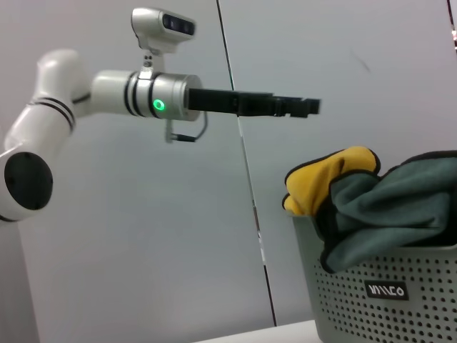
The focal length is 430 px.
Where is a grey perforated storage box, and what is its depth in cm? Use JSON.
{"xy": [385, 301], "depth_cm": 49.8}
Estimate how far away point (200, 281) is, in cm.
76.5
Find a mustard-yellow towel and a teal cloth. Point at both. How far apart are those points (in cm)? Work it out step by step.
Mustard-yellow towel: pixel (325, 182), depth ≈ 56.4 cm
Teal cloth: pixel (400, 207), depth ≈ 45.5 cm
Offset across the image ≈ 5.9 cm
Depth offset = 56.4 - 45.5 = 10.9 cm
Total distance = √(offset across the image² + depth offset²) = √(5.9² + 10.9²) = 12.4 cm
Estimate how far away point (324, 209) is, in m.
0.545
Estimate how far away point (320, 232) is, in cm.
55.0
